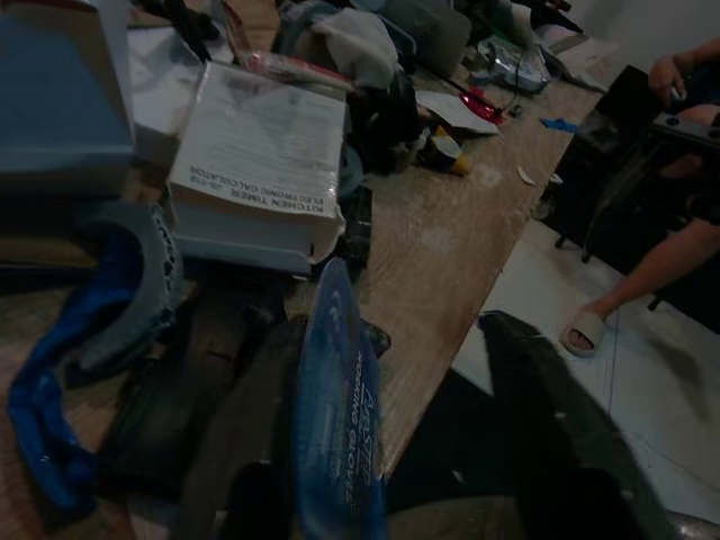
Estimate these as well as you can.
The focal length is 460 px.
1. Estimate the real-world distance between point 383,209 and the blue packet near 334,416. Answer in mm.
About 190 mm, straight-line.
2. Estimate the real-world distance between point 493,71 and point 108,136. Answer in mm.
About 442 mm, straight-line.
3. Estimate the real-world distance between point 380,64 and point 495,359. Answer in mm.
About 218 mm, straight-line.
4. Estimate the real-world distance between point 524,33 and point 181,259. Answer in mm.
About 541 mm, straight-line.
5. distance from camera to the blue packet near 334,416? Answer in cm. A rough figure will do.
9 cm.
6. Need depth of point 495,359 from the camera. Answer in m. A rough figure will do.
Roughly 0.10 m from the viewpoint.
